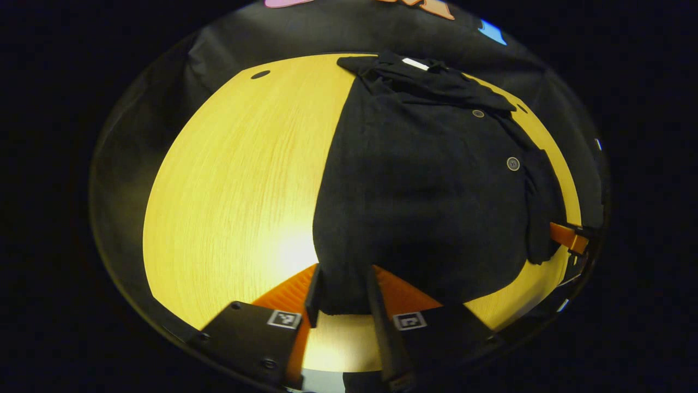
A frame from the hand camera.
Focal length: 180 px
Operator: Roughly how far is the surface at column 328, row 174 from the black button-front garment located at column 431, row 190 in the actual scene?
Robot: approx. 9.7 centimetres
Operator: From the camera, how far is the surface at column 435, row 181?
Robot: approx. 14.9 centimetres
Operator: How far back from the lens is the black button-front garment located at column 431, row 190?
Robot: approx. 14.7 centimetres
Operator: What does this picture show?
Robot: It shows a wide-angle view of a black buttoned garment spread on a light wooden table, with orange and black gripper fingers at its near edge.
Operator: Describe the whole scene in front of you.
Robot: A black garment with round buttons lies on a light wood-grain tabletop, with a small white label near its far end. My two orange and black gripper fingers reach in from the bottom, and another orange and black piece is at the right by the garment's edge. Dark material surrounds the table, with a few colourful shapes at the top of the view.
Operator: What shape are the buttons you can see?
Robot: The buttons are round.
